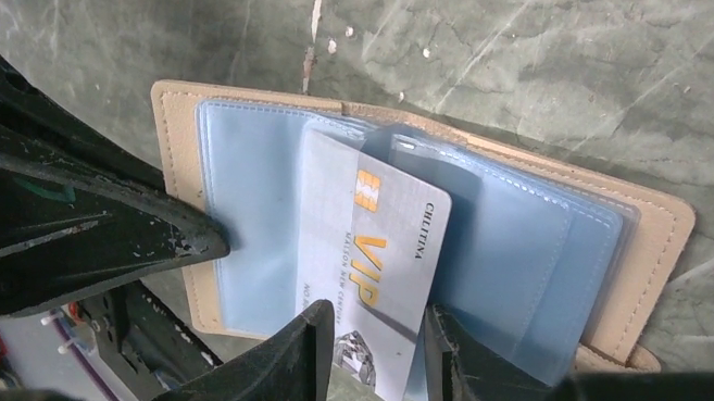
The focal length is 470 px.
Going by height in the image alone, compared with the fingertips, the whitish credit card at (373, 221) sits higher.
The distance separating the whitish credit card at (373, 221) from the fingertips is 3.0 cm.
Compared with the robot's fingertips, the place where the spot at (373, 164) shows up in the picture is higher.
